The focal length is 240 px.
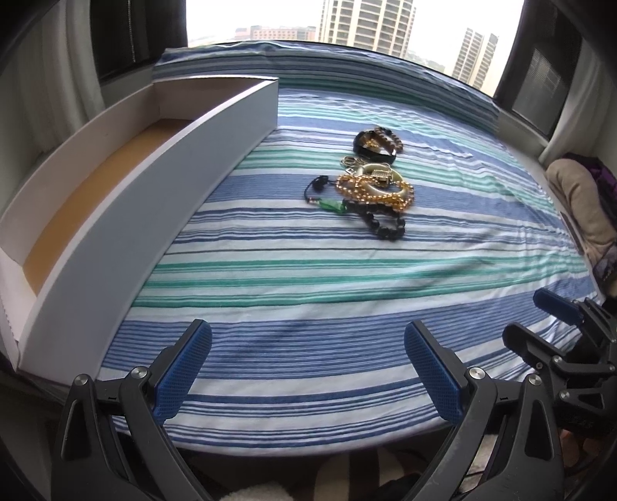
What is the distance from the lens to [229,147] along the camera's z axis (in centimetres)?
27.9

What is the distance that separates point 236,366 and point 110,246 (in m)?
0.148

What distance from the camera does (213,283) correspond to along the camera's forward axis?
0.712 feet

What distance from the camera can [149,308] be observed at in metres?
0.194

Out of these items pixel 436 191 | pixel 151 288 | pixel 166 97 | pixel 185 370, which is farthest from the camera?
pixel 166 97

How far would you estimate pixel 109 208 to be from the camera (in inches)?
5.38

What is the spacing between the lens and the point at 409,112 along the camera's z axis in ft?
1.761

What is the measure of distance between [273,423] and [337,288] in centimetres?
13.7

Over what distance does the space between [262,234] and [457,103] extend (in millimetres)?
816

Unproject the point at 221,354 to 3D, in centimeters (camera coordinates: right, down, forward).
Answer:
(-7.2, 8.3, 18.0)

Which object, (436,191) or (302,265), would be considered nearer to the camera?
(302,265)

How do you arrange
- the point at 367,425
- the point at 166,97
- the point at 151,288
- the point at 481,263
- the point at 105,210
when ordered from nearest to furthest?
the point at 105,210 → the point at 367,425 → the point at 151,288 → the point at 481,263 → the point at 166,97

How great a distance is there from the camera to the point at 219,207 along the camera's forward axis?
0.272 m

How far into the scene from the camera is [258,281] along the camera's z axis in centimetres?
22.4

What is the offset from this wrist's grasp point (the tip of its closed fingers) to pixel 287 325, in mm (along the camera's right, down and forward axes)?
(-17, 27, 71)

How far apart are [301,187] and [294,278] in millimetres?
135

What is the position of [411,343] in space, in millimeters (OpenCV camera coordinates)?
(51, 43, 103)

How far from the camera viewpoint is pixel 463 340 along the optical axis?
0.203m

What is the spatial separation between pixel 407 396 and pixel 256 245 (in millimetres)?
211

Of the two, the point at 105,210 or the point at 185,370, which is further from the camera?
the point at 105,210

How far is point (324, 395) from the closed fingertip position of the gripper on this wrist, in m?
0.091

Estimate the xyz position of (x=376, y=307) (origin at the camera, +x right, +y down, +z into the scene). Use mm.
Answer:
(68, 51, 220)

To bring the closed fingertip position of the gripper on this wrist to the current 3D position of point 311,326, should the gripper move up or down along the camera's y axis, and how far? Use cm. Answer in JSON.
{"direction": "down", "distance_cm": 2.8}

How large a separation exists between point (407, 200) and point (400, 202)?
19 mm

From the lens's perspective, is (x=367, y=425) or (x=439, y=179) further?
(x=439, y=179)

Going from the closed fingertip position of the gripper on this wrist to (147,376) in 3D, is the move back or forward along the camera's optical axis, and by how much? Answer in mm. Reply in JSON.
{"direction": "back", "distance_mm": 68}

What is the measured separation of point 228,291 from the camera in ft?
0.704
